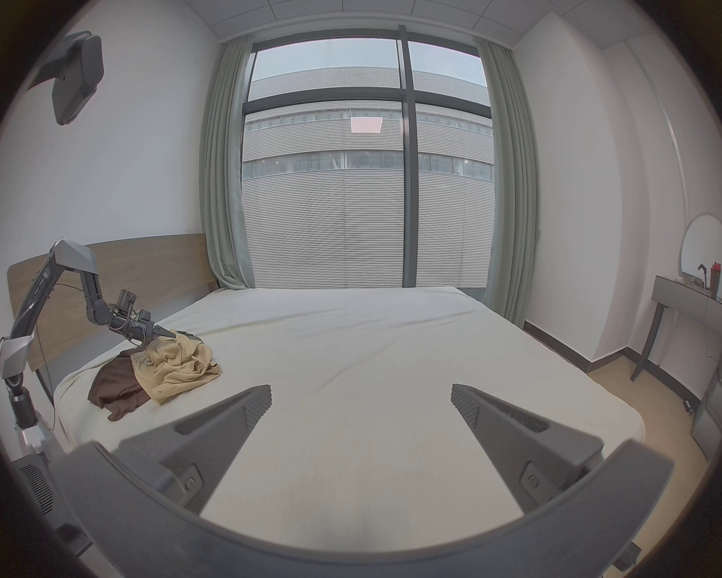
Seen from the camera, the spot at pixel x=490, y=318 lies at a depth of 88 cm.
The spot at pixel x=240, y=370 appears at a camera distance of 53 cm.
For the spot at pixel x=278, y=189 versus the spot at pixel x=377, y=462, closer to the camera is the spot at pixel x=377, y=462.
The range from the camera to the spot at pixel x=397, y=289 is 142 cm.
